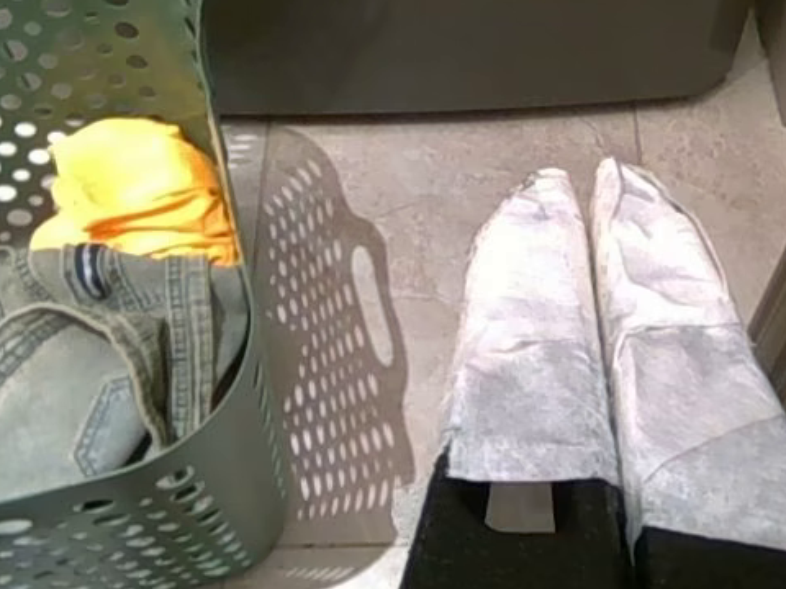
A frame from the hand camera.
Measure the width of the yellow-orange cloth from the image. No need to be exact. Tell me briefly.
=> Best guess: 0.12 metres.
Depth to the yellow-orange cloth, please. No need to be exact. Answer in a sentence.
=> I'd estimate 0.76 metres.
